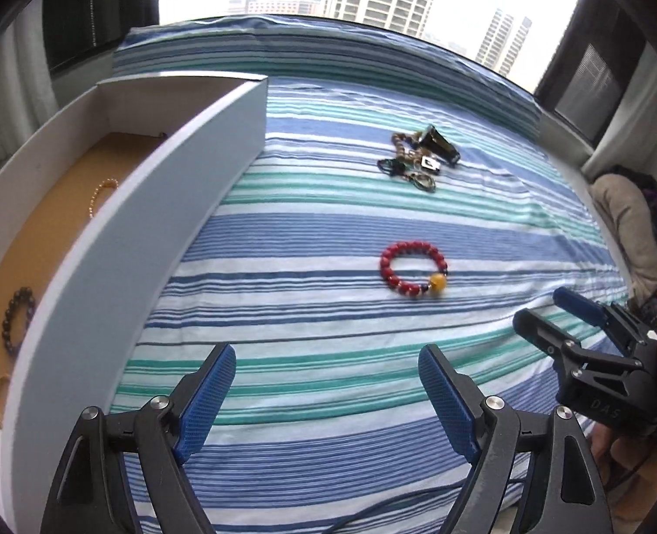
> Quick one: depth of the striped cloth at pixel (327, 335) (m)? Format: JSON
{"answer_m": 0.206}
> Can you tell me which is farther away, the spot at (203, 217) or the white box at pixel (123, 230)? Format: JSON
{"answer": "spot at (203, 217)"}
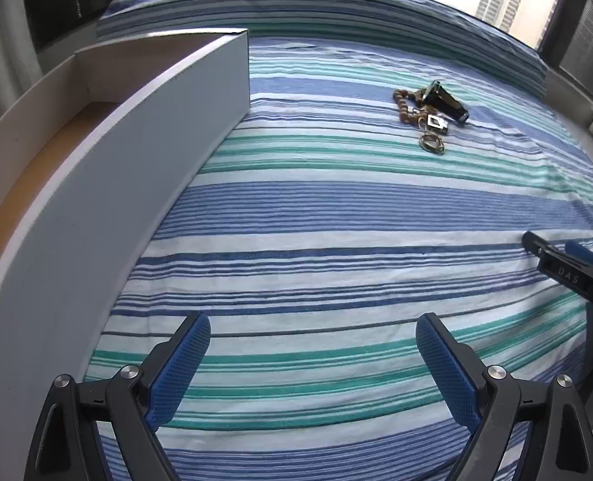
> Quick one: depth of the white open box at pixel (94, 160) (m)? Format: JSON
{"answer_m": 0.114}
> Can you tell me which is farther away, the spot at (524, 217) or the spot at (367, 102)? Format: JSON
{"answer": "spot at (367, 102)"}
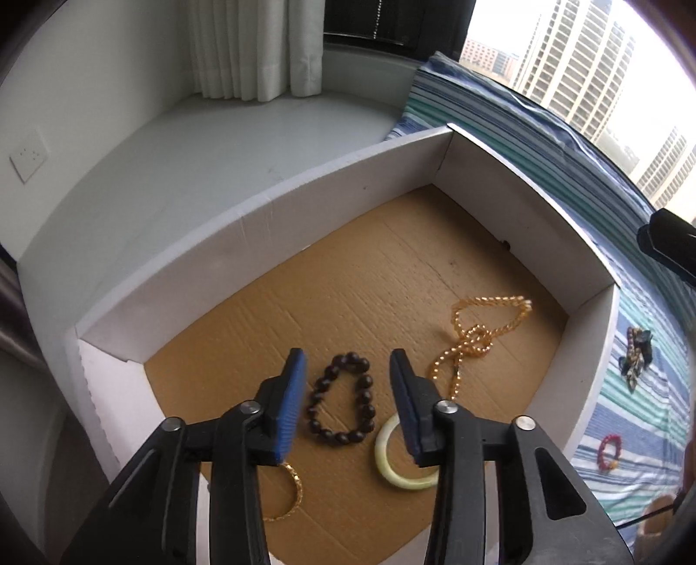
> Quick one: depth of the white box at pixel (260, 226) (m)? Format: JSON
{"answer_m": 0.210}
> Can you tell me which is farther away, the spot at (438, 309) or the spot at (142, 186)? Format: JSON
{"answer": "spot at (142, 186)"}
